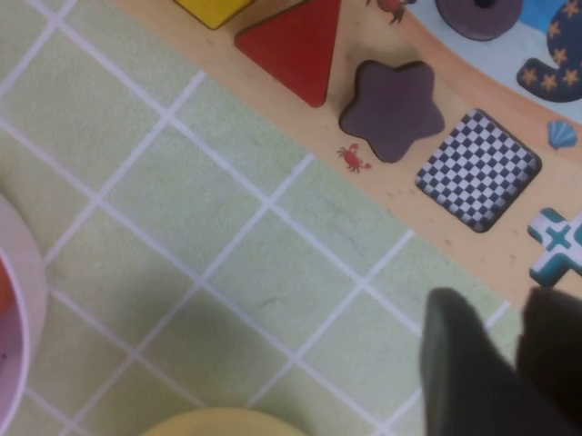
i need the depth for the star at 393,107
[cm] Answer: 20.3 centimetres
How much distance separates the camera from pixel 489,270 (cm)? Answer: 22.0 centimetres
How far is pixel 266,133 away from the star at 393,107 (cm)? Answer: 4.8 centimetres
Please tell me the depth of pixel 545,24 as seen from the camera. [cm] Answer: 20.1 centimetres
Pixel 564,27 — depth (cm)? Answer: 20.1 centimetres
What's the depth of pixel 344,14 in this frame (cm)? Answer: 19.8 centimetres
I'd like the distance from the camera to pixel 368,361. [cm] Answer: 22.8 centimetres
